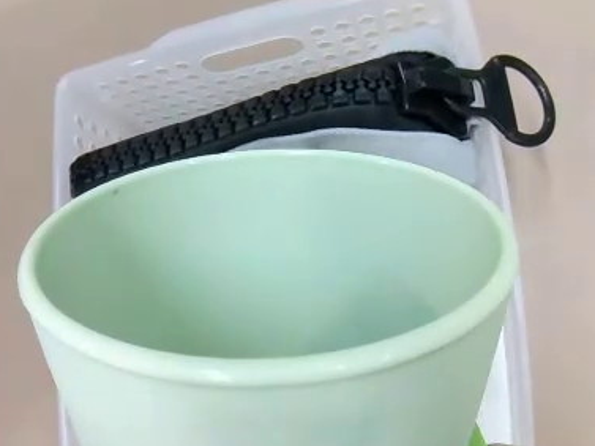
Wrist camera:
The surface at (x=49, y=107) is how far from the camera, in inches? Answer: The surface at (x=49, y=107) sits about 15.3 in away.
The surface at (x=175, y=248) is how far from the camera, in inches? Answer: The surface at (x=175, y=248) sits about 4.8 in away.
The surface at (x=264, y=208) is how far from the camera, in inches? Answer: The surface at (x=264, y=208) sits about 5.0 in away.
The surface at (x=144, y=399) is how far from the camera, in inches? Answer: The surface at (x=144, y=399) sits about 2.5 in away.
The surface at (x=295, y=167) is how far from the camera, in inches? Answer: The surface at (x=295, y=167) sits about 4.9 in away.
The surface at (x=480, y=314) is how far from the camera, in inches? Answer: The surface at (x=480, y=314) sits about 2.7 in away.
